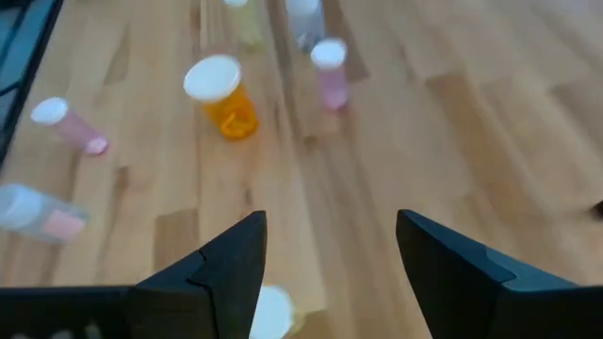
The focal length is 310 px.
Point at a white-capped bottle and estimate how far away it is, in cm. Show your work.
Location: (36, 216)
Opposite edges: (33, 236), (45, 195)
Apparent size = √((45 − 33)² + (236 − 195)²) = 43 px
Actual size ≈ 3.3 cm
Depth = focal length × actual size / apparent size = 310 × 3.3 / 43 = 23.8 cm
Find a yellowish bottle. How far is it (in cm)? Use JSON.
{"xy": [214, 86], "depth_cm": 23.6}
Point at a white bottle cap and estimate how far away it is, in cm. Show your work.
Location: (330, 52)
Opposite edges: (311, 54), (346, 54)
Apparent size = 346 − 311 = 35 px
Actual size ≈ 2.7 cm
Depth = focal length × actual size / apparent size = 310 × 2.7 / 35 = 23.9 cm
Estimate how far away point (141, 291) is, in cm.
3.9
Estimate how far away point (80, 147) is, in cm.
30.9
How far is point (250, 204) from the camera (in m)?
0.256
